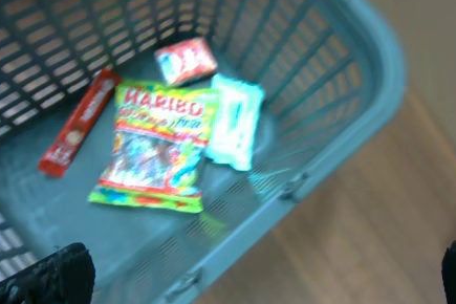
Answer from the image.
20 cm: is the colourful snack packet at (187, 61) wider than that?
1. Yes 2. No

2

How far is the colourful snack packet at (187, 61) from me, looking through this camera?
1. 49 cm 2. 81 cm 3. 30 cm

1

